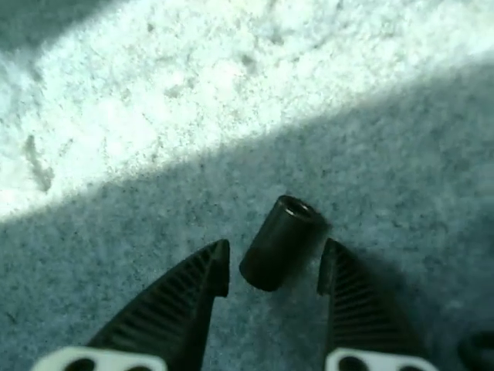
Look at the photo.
Prompt: What's the depth of the black sleeve at <280, 241> in this frame?
Response: 12.5 cm

Prompt: Along whichever side is longest, how long is the black sleeve at <280, 241>?
Response: 3.7 cm

